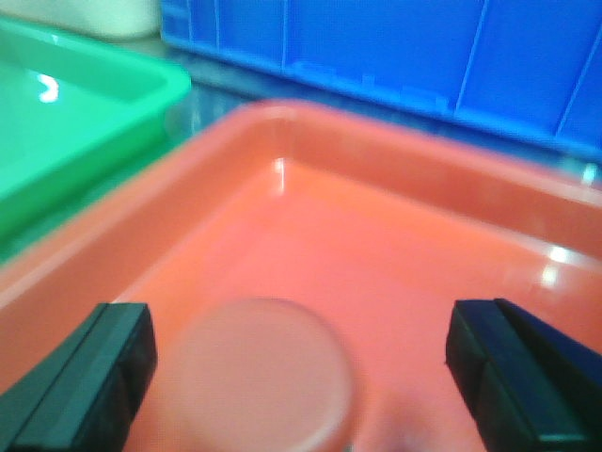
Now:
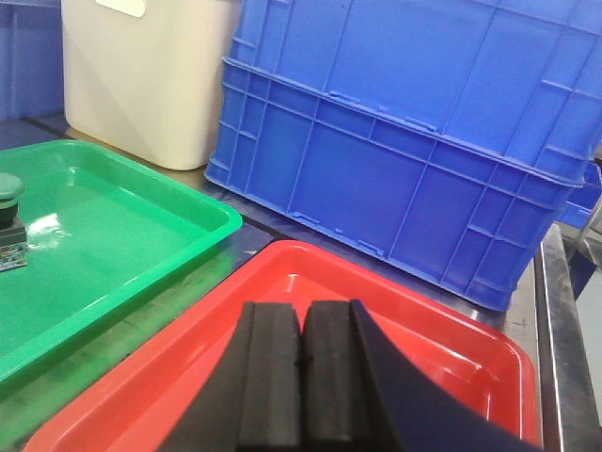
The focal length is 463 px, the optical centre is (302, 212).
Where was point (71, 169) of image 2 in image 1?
out of view
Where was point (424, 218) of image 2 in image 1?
[518, 24]
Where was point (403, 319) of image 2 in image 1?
[487, 215]
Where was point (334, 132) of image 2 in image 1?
out of view
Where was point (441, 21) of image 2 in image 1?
out of view
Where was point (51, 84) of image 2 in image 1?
out of view
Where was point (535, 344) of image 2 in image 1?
out of view
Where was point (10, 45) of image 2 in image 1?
out of view
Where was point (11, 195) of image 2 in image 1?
out of view
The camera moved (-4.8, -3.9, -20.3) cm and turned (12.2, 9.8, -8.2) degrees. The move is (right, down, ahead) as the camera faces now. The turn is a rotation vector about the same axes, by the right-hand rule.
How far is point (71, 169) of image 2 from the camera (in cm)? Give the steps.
In image 1: out of view, so can't triangulate
Depth by eye ≈ 54.9 cm
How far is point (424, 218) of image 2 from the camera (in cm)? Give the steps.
In image 1: (518, 24)
Lens distortion: small
Corrected for the turn = (518, 24) rotated by (-12.2, -9.8, 8.2) degrees = (434, 162)
Parallax in y = 162 − 218 = -56 px
Pixels from centre = 162 − 212 = -50 px
Depth = (focal length × move down − pixels from centre × move ahead) ÷ parallax = (463 × (-3.9) − (-50) × (-20.3)) ÷ (-56) = (-1805.7 − 1015) ÷ (-56) = -2820.7 ÷ (-56) = 50.4 cm
